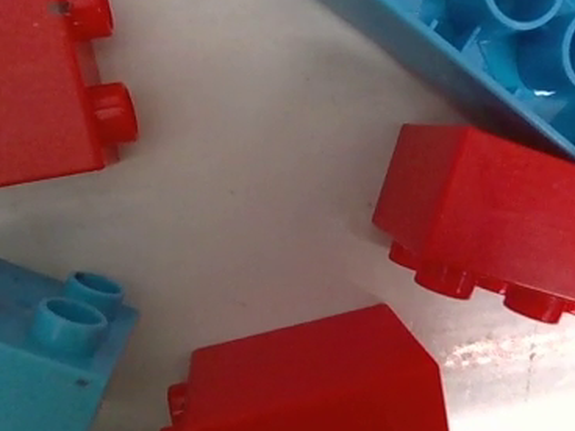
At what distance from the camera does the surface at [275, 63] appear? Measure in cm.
Around 10.9 cm.

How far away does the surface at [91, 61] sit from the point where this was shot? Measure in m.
Close to 0.102 m.

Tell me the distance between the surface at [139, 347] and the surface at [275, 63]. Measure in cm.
~5.7 cm

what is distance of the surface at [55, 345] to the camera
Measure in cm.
Roughly 8.4 cm from the viewpoint.

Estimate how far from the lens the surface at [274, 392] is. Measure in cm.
9.1 cm, roughly.

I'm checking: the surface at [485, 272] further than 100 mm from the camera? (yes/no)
no

